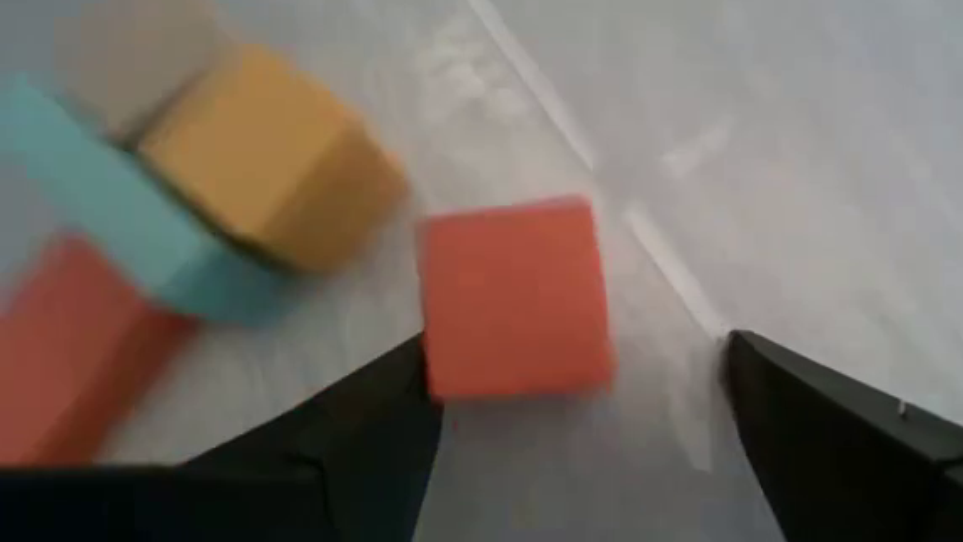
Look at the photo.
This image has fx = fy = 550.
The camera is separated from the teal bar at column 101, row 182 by ten centimetres.
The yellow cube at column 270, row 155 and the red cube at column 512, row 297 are five centimetres apart.
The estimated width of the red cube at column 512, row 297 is three centimetres.
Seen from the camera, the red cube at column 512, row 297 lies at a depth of nine centimetres.
